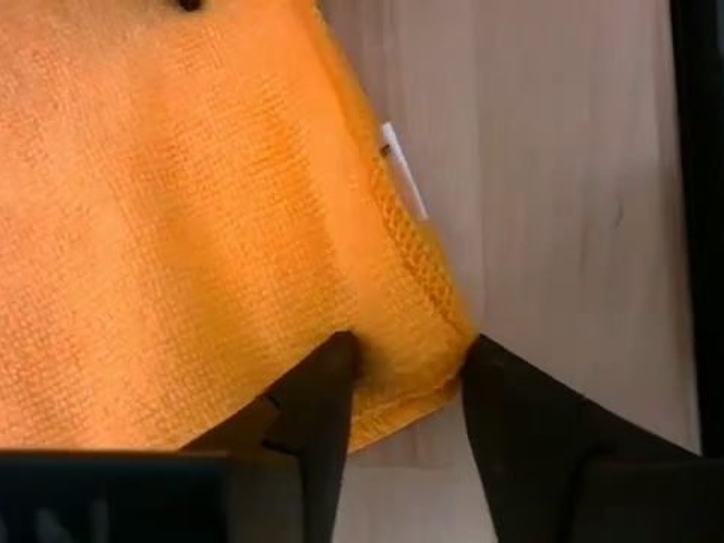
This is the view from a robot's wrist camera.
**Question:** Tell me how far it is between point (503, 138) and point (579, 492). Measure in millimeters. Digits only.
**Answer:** 66

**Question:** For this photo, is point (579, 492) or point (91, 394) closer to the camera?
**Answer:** point (579, 492)

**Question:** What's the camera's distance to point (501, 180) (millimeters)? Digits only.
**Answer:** 98

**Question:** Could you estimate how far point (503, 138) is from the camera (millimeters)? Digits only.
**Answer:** 99

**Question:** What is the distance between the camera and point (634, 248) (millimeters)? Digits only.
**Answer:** 96

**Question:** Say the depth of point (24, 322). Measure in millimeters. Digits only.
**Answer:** 99

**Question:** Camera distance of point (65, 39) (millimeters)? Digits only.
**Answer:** 104

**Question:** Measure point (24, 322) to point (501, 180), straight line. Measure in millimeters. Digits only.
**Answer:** 101

